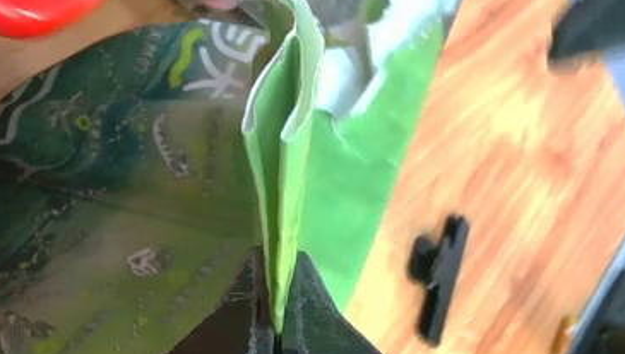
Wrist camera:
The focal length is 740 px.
Q1. farther from camera: point (514, 315) than point (98, 194)? Return a boolean.
A1. true

Q2. How far apart are point (514, 315) and point (500, 339) in real space, point to point? In meters, please.
A2. 0.028 m

Q3. Determine whether point (96, 29) is positioned at a distance of less than 0.18 m from the camera. Return a boolean.
A3. false

Q4. I want the depth gap: how far behind point (113, 91) is point (500, 339)? In meters, please.
A4. 0.303 m

Q5. Does point (502, 308) appear closer to the camera than point (45, 16) in this picture? Return a boolean.
A5. false

